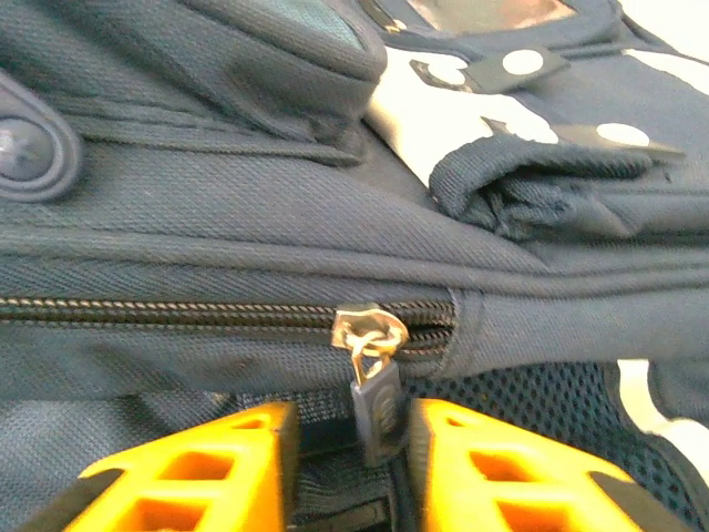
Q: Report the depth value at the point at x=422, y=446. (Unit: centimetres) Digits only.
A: 7.9
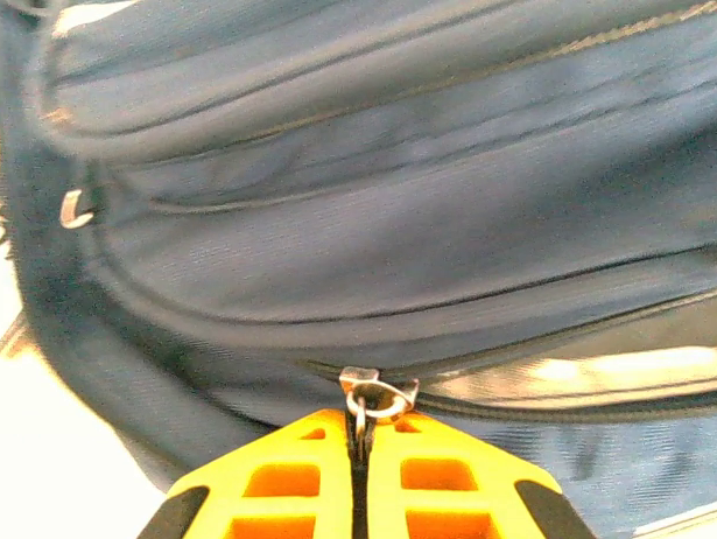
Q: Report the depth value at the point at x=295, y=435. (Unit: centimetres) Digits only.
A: 7.8
